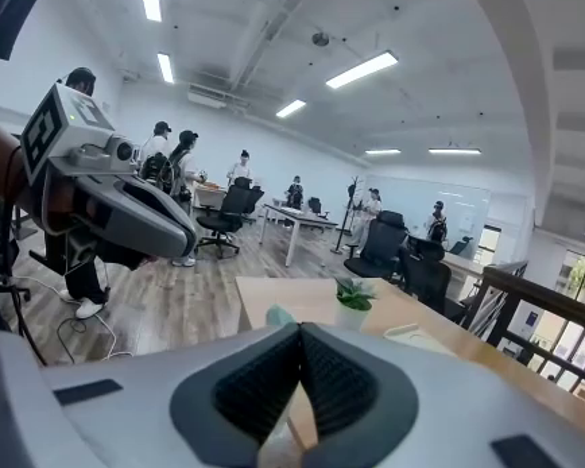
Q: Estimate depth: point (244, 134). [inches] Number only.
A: 185.4
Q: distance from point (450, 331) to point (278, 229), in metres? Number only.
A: 4.876
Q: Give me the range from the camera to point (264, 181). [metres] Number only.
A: 5.144
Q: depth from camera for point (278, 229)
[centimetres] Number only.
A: 538.9
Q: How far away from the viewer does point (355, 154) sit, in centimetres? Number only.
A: 589.7
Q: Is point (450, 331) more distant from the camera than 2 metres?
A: nope
